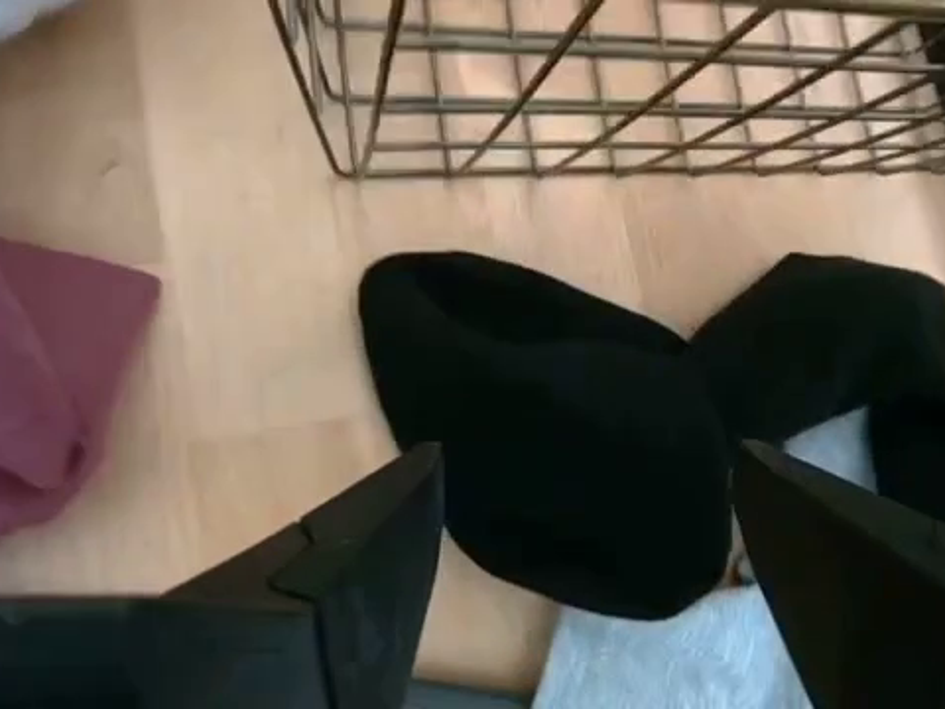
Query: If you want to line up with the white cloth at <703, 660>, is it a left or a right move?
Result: Right, as far as I can tell.
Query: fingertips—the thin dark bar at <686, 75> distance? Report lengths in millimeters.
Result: 86 mm.
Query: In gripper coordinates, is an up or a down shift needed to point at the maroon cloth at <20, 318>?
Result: In the gripper frame, the vertical direction toward the maroon cloth at <20, 318> is up.
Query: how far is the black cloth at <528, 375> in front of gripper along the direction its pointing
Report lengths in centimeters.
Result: 7.1 cm forward.
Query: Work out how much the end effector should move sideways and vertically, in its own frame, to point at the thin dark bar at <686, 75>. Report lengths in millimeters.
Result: Move the gripper 24 mm right and 64 mm up.
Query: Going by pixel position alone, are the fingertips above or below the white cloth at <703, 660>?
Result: The fingertips appear above the white cloth at <703, 660> in the shot.
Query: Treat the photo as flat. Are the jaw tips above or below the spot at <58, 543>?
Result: In the photo, the jaw tips are above the spot at <58, 543>.
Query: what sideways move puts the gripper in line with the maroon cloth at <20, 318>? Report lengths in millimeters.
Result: Should be 103 mm left.
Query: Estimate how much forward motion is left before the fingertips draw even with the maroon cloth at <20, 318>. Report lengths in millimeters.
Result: The maroon cloth at <20, 318>: 16 mm.
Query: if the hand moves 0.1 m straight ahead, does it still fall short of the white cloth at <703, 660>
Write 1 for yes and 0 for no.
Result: 0
